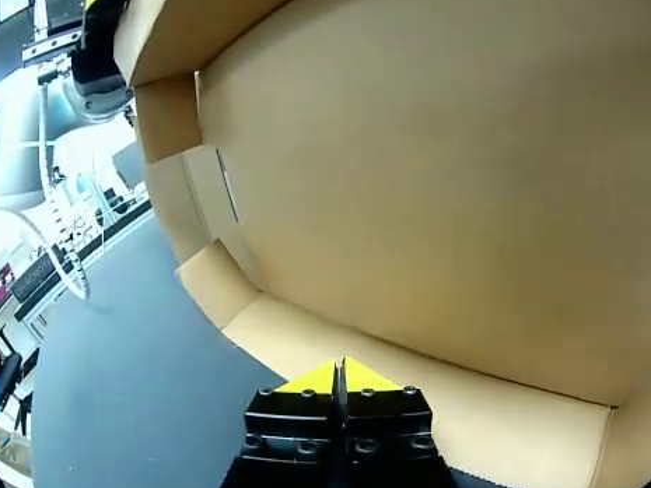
Question: What's the distance to the spot at (228, 397) from the camera position?
Answer: around 11.4 cm

Question: Is the spot at (319, 450) nearer to the camera than the spot at (352, 343), or the other way round?
Answer: the spot at (319, 450)

Question: Which is closest to the camera between the spot at (105, 167) and the spot at (272, 407)?
Answer: the spot at (272, 407)

Question: camera to the spot at (221, 276) distance pls
Answer: around 17.2 cm

Question: Say whether the spot at (185, 374) is located less than 30 cm from the camera that shot this. Answer yes or no.
Answer: yes

Question: Find the distance between the spot at (105, 167) and the spot at (319, 450).
Answer: around 320.6 cm

